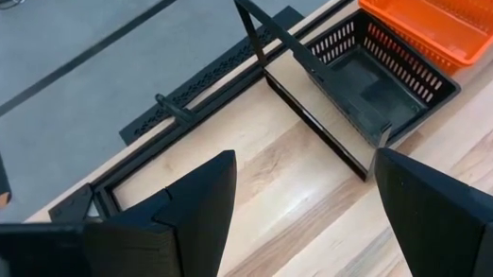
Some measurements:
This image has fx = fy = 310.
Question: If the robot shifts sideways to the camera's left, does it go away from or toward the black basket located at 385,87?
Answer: away from

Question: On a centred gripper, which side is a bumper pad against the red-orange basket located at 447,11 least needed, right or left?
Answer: left

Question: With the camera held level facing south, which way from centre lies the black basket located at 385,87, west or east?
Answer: west

